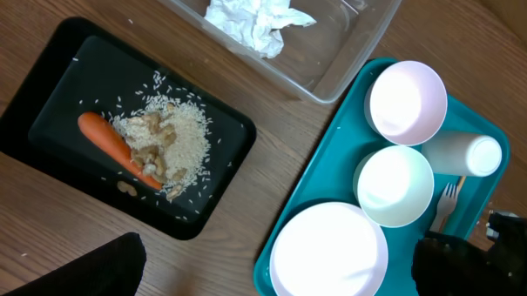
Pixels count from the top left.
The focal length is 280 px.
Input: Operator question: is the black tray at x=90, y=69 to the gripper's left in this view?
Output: yep
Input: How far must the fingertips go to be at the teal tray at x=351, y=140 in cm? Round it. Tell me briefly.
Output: Around 37 centimeters to the teal tray at x=351, y=140.
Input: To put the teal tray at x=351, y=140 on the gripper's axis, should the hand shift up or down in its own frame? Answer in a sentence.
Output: You'd move down.
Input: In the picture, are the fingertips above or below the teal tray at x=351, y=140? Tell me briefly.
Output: The fingertips appear below the teal tray at x=351, y=140 in the picture.
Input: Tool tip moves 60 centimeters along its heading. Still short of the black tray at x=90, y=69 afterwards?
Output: nope
